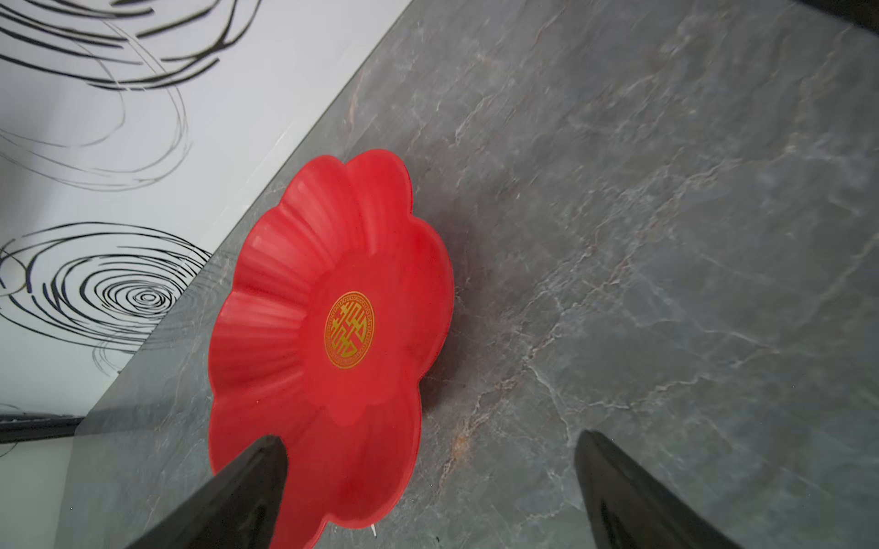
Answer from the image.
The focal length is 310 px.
How much farther forward along the approach axis is the empty red flower-shaped fruit bowl @ (284, 293) than the fingertips?
about 20.0 cm
Looking at the image, how far left or right of the fingertips is the empty red flower-shaped fruit bowl @ (284, 293)?
left 13.8 cm
